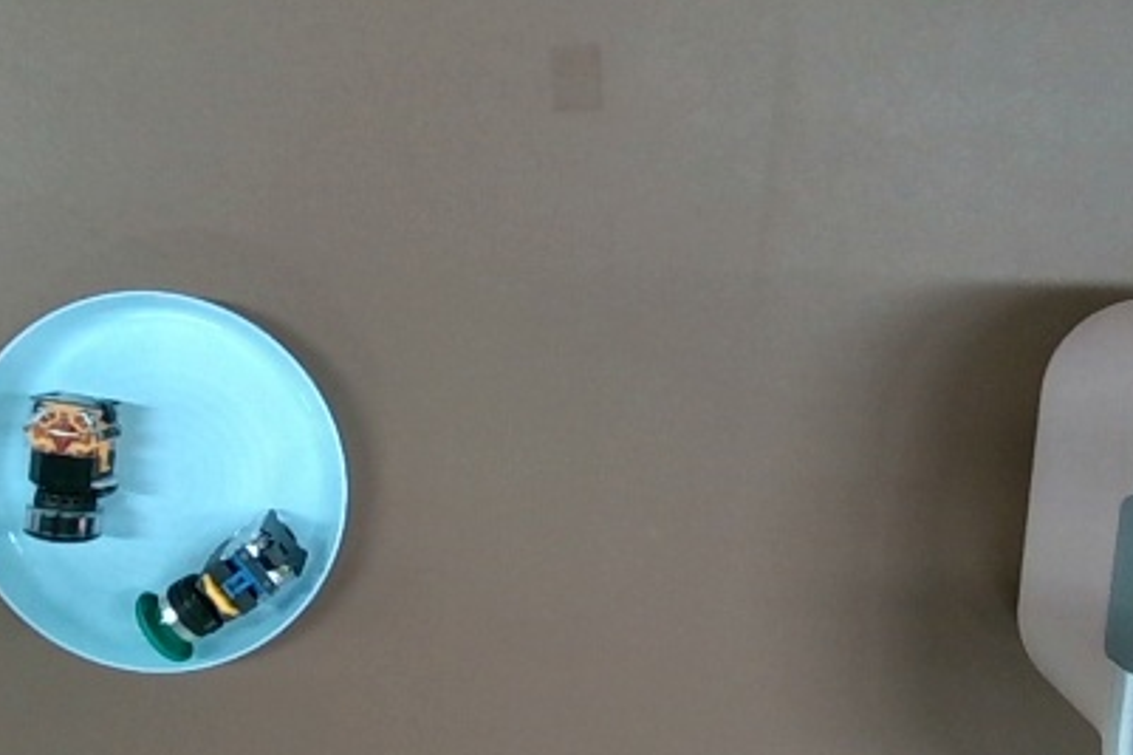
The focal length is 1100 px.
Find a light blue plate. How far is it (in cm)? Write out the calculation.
Pixel: (227, 439)
Endpoints: (151, 292), (151, 671)
Apparent size = 671 − 292 = 379 px
Actual size ≈ 18.3 cm
Depth = focal length × actual size ÷ apparent size = 1100 × 18.3 ÷ 379 = 53.1 cm
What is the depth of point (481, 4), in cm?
49.7
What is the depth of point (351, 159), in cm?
50.9
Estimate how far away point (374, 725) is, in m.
0.557
